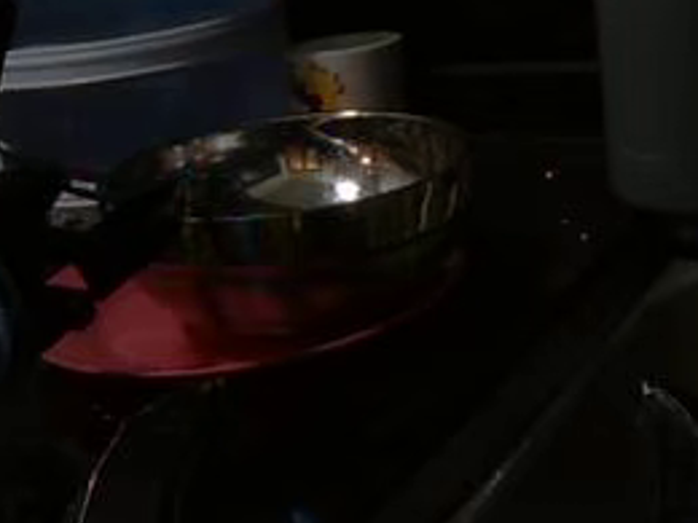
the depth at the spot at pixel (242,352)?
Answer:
Depth: 43.6 cm.
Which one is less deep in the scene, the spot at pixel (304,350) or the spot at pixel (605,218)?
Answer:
The spot at pixel (304,350) is the nearer one.
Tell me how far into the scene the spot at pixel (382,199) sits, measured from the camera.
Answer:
Roughly 43.1 cm.
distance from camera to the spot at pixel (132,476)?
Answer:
8.5 cm from the camera.
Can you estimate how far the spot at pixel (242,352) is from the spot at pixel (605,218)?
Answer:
Looks like 25.3 cm.
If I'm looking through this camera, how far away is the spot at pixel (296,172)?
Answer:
53.9 cm from the camera.
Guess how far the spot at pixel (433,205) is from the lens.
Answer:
The depth is 44.9 cm.
